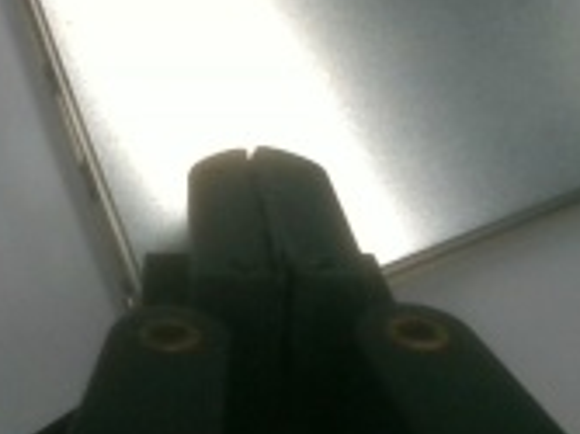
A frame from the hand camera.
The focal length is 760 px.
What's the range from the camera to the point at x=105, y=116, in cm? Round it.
Estimated at 12 centimeters.

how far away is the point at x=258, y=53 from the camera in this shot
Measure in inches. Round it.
5 inches or so.

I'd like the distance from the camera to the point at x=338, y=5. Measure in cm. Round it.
The camera is 14 centimeters from the point at x=338, y=5.

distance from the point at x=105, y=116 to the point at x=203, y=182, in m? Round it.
About 0.04 meters, straight-line.

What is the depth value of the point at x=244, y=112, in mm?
That's 128 millimeters.

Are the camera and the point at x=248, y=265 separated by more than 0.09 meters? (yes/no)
No

